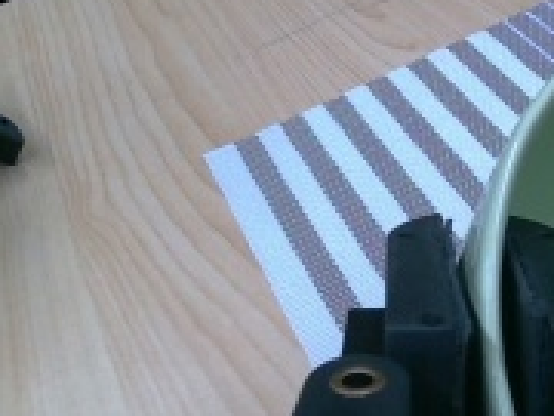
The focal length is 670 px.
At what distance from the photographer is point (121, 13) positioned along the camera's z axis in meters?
0.42

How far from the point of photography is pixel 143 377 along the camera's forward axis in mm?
251

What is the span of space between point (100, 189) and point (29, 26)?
16.4cm

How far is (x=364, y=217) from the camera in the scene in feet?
0.89

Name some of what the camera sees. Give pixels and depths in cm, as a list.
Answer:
- striped placemat [383,146]: 29.3 cm

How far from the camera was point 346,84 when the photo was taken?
1.069 ft

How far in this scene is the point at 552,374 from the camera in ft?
0.21

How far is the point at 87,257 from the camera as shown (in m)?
0.30

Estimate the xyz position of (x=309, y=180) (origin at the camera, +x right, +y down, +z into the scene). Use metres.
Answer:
(0.015, -0.012, 0.291)

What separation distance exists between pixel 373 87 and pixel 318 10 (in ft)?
0.25

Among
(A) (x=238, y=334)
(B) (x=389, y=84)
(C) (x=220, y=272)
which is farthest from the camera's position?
(B) (x=389, y=84)

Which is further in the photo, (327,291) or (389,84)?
(389,84)

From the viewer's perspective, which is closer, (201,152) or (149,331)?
(149,331)

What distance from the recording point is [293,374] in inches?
9.21

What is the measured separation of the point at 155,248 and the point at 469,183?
132 millimetres

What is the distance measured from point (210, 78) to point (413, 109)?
0.11m

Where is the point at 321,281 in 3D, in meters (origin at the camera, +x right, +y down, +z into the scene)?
(0.018, 0.028, 0.255)

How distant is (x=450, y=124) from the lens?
29.0cm
